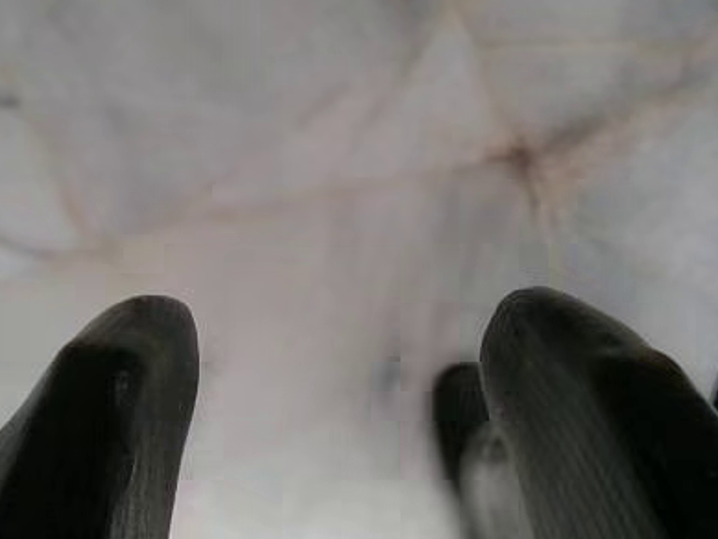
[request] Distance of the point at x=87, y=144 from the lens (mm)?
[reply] Approximately 664 mm.
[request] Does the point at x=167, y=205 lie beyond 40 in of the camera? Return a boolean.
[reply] False
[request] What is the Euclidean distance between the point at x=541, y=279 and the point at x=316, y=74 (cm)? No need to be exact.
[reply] approx 27 cm
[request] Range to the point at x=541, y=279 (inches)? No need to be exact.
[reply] Somewhere near 26 in.
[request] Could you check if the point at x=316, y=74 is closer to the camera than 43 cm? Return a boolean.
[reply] False
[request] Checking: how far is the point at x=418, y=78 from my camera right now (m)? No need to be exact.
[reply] Its depth is about 0.67 m.
